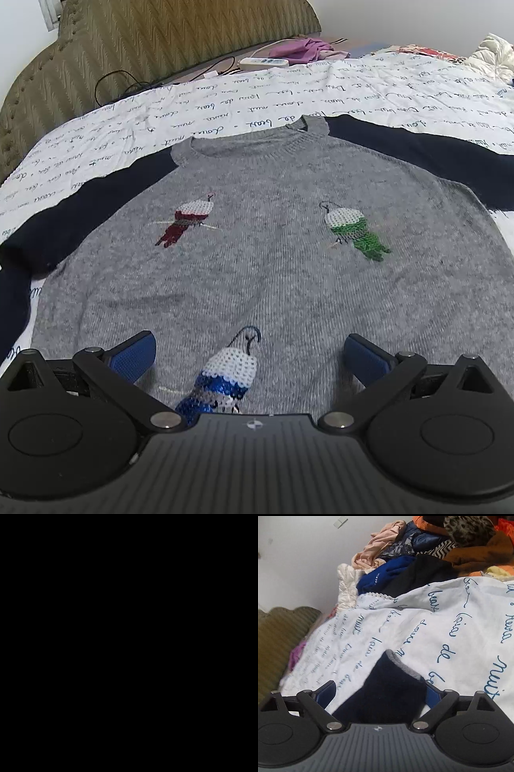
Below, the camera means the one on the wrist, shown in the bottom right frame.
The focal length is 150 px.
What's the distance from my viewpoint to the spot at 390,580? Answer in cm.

35.1 cm

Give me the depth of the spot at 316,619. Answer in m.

1.827 m

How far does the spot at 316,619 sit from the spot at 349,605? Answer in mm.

1520 mm

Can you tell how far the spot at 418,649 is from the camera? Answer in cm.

17.9 cm

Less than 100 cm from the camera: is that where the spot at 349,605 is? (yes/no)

Yes

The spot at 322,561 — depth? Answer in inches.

60.1 in

